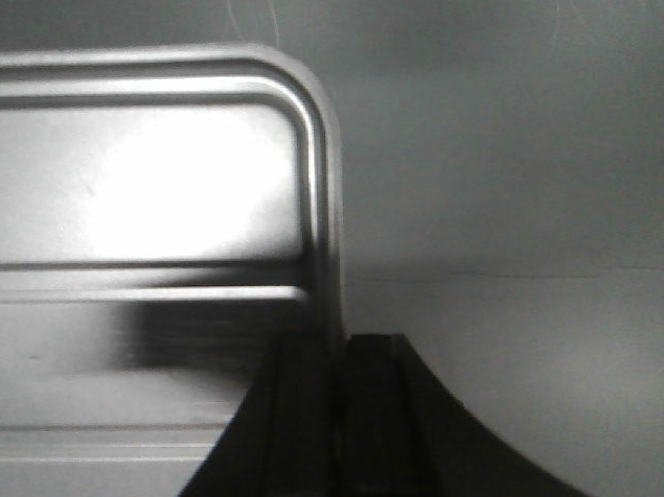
Less than 5 cm from the camera: is that where the tray at (155, 207) is? (yes/no) -> no
Less than 10 cm from the camera: is that where pixel (418, 436) is? (yes/no) -> yes
Less than 20 cm from the camera: is that where pixel (241, 158) is? (yes/no) -> yes
